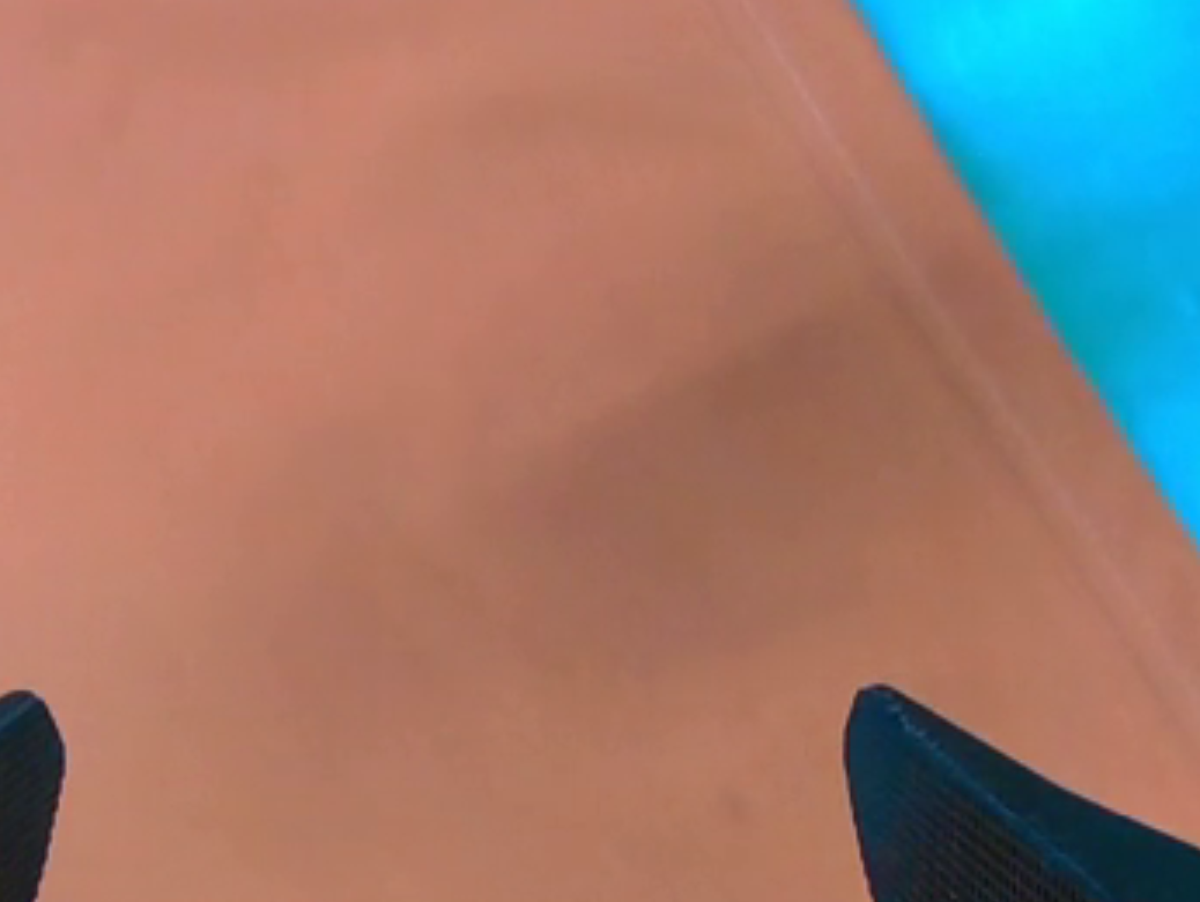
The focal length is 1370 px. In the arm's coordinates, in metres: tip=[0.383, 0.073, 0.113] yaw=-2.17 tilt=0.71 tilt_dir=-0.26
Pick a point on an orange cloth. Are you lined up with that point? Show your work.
Orange cloth: pixel (338, 286)
Going straight down, the gripper lands at: (613, 547)
Error right in the image: about -0.049 m
Error up in the image: about 0.045 m
Image right, in the arm's axes = (cos(yaw), sin(yaw)) = (cos(-2.17), sin(-2.17)) = (-0.564, -0.826)
Image up, in the arm's axes = (-sin(yaw), cos(yaw)) = (0.826, -0.564)
Move = error right * image right + error up * image up = -0.049 * (-0.564, -0.826) + 0.045 * (0.826, -0.564) = (0.065, 0.015) m
Target = tip + move = (0.383, 0.073) + (0.065, 0.015) = (0.448, 0.088) m
Length of the move = sqrt(0.065^2 + 0.015^2) = 0.067 m
Lined up (within 0.02 m)? 0.067 >= 0.02, so no
